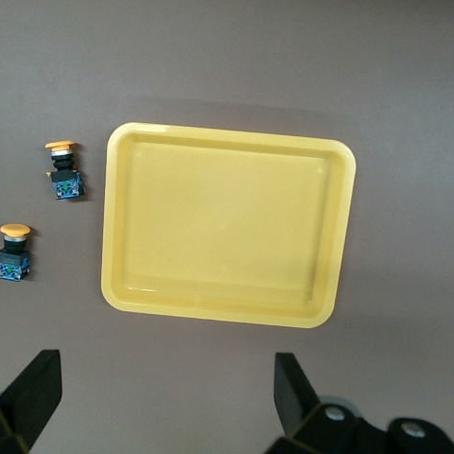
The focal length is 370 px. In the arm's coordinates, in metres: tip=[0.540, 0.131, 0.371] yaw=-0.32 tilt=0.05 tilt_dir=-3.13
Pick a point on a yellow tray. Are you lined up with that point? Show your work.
Yellow tray: at (111, 218)
Going straight down, the gripper lands at: (198, 235)
Error right in the image ~ -0.120 m
Error up in the image ~ 0.030 m
Image right, in the arm's axes = (cos(yaw), sin(yaw)) = (cos(-0.32), sin(-0.32)) = (0.949, -0.315)
Image up, in the arm's axes = (-sin(yaw), cos(yaw)) = (0.315, 0.949)
Move = error right * image right + error up * image up = -0.120 * (0.949, -0.315) + 0.030 * (0.315, 0.949) = (-0.104, 0.066) m
New position = tip + move = (0.540, 0.131) + (-0.104, 0.066) = (0.436, 0.197) m
Distance to move = sqrt((-0.104)**2 + 0.066**2) = 0.123 m
Lined up (within 0.02 m)? 0.123 >= 0.02, so no
